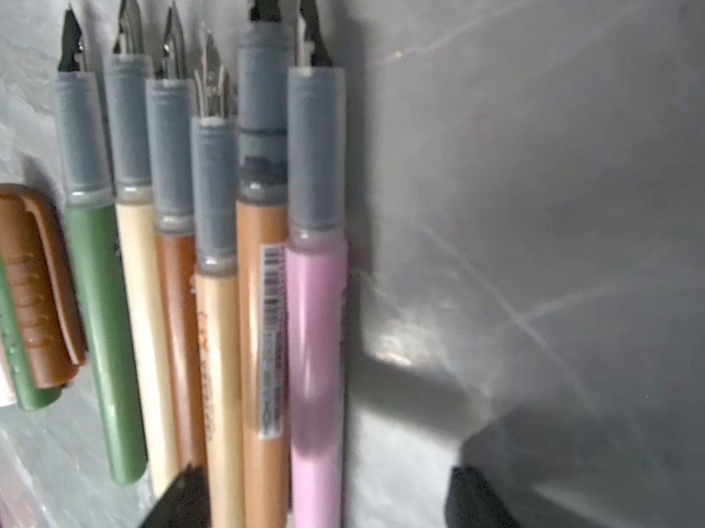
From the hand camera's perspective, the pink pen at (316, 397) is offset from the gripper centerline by 1 centimeter up.
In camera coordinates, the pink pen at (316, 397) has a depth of 10 centimeters.
